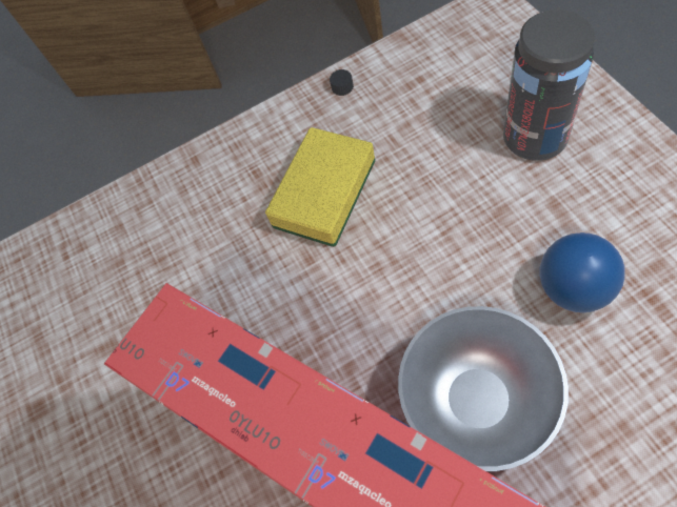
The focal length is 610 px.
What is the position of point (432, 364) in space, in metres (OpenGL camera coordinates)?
(0.078, -0.093, -0.508)

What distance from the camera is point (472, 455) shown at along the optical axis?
1.530 feet

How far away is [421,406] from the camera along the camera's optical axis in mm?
491

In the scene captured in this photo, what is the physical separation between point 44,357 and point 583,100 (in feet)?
1.93

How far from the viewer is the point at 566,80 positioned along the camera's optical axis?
492 millimetres

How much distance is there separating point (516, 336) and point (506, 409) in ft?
0.20

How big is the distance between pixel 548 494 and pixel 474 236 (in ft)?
0.76

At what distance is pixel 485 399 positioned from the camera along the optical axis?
19.66 inches

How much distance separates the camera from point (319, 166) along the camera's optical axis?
59.7 centimetres

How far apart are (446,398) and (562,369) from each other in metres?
0.10

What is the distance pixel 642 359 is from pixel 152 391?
388mm

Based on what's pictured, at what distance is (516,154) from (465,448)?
0.945 feet

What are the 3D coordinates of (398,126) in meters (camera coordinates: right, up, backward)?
(0.063, 0.134, -0.642)

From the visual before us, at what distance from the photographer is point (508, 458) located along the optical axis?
1.492 ft

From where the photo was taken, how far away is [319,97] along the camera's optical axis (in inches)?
26.63

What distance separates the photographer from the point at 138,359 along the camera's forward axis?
0.35 meters

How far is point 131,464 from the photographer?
525mm

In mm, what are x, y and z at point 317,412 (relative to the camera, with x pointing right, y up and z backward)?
(-11, -83, -318)

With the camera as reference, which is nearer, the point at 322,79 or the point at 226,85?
the point at 322,79
